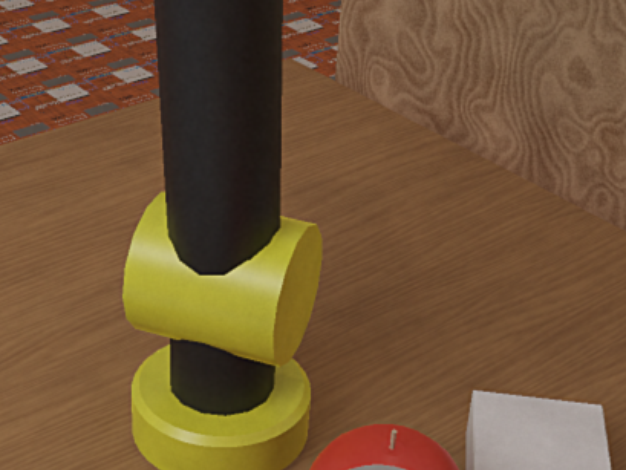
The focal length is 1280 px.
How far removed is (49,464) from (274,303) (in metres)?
0.170

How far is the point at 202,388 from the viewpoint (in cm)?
68.0

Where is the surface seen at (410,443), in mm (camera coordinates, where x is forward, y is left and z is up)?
(618, -47, -100)

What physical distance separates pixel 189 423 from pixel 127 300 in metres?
0.077

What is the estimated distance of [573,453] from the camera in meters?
0.683

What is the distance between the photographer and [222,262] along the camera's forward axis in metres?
0.633

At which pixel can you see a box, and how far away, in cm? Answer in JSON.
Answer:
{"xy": [537, 466], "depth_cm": 67.3}

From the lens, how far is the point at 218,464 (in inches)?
26.71

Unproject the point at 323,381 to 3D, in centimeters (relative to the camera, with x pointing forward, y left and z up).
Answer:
(77.6, -0.6, -8.9)

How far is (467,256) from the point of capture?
90.9 centimetres

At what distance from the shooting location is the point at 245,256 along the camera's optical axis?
2.080ft

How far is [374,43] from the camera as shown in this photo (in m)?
1.201

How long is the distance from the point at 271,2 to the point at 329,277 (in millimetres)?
343

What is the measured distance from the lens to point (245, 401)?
688mm
